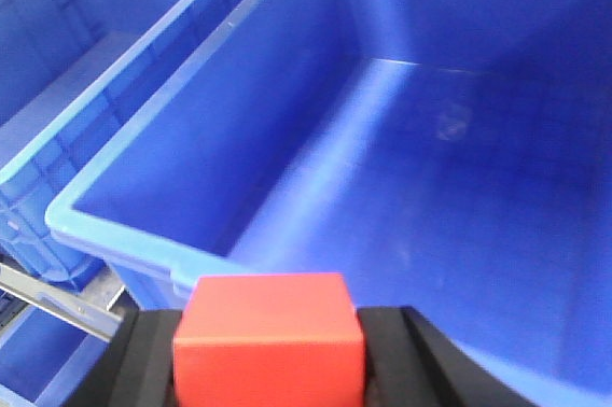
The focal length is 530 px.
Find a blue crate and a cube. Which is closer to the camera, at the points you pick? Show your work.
Blue crate: pixel (126, 242), depth ~ 32.2 cm
Cube: pixel (267, 325), depth ~ 9.8 cm
Depths: 9.8 < 32.2
Closer: cube
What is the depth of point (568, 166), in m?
0.503
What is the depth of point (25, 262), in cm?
50.9
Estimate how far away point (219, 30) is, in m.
0.464
